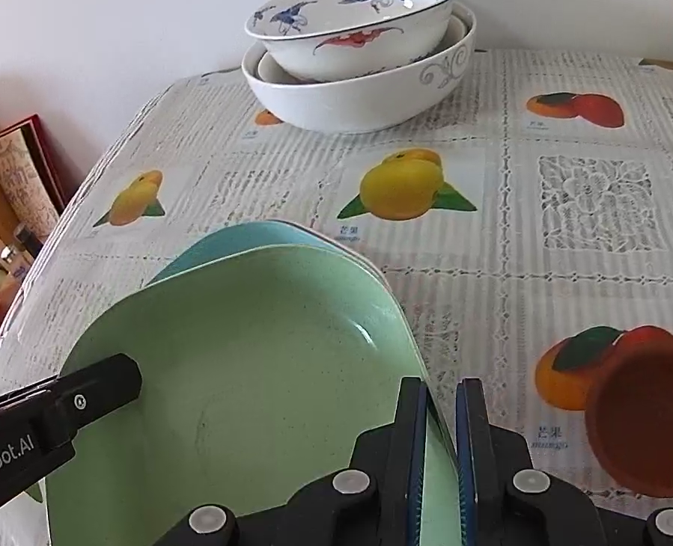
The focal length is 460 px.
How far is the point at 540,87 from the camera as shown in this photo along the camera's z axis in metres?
0.36

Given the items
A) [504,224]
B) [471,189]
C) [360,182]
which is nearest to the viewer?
[504,224]

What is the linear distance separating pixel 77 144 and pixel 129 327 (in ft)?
2.19

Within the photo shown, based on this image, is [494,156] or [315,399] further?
[494,156]

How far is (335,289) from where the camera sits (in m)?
0.16

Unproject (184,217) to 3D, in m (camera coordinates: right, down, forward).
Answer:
(-0.122, -0.043, 0.353)

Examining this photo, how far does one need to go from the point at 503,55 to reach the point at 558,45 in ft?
0.22

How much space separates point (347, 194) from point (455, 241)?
84mm

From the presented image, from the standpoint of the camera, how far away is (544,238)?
25.3cm

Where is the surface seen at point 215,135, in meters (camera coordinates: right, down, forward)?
(-0.121, -0.129, 0.421)

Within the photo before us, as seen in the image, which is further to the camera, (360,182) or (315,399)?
(360,182)

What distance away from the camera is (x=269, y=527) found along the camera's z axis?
0.07 meters

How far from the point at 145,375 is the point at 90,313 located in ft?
0.60

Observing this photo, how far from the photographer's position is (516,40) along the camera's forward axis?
16.39 inches

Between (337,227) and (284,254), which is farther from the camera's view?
(337,227)

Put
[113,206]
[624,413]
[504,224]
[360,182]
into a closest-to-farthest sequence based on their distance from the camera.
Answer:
1. [624,413]
2. [504,224]
3. [360,182]
4. [113,206]

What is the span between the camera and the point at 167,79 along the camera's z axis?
55.3cm

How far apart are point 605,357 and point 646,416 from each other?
4.3 cm

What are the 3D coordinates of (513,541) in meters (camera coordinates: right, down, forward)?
(0.026, 0.044, 0.061)

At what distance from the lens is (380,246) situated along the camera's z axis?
0.28 metres

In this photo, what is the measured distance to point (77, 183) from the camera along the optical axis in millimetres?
746

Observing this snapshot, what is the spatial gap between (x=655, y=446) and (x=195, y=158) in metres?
0.41

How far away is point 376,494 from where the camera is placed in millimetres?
73
